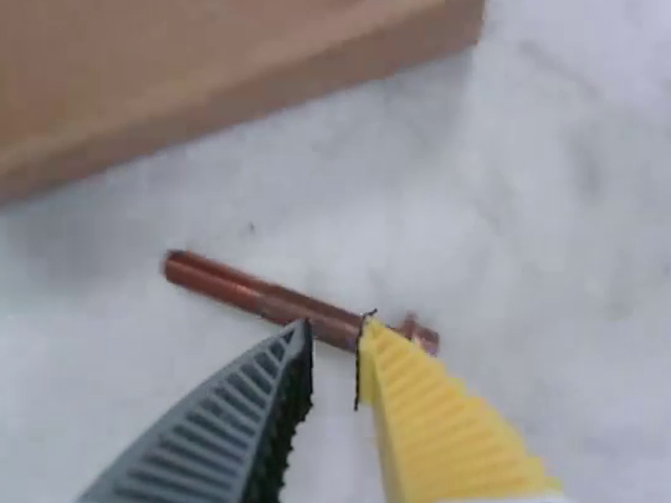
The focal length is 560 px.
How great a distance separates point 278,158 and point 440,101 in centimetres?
5.0

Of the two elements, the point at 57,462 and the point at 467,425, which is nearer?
the point at 467,425

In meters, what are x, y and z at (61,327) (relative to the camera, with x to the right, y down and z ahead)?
(-0.084, 0.023, 0.174)

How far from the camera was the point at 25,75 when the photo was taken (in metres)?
0.17

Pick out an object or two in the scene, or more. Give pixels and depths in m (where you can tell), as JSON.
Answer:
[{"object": "copper-coloured bolt", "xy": [260, 292], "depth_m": 0.167}, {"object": "cardboard box", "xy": [198, 78]}]

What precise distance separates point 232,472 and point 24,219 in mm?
122

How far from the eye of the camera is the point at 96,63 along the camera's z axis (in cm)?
16.6

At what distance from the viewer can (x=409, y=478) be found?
0.09m

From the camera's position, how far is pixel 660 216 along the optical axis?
0.16m

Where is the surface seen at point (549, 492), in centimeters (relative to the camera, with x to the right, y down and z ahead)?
(3.1, 3.4, 8.1)

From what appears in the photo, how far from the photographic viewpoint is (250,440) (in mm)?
93

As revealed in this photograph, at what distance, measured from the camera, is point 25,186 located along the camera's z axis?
0.557 feet

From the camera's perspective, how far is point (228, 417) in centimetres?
9.9

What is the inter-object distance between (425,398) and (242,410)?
1.31 inches

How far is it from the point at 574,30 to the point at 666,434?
123mm

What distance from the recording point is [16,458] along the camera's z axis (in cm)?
18.0

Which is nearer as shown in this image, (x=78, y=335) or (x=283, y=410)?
(x=283, y=410)
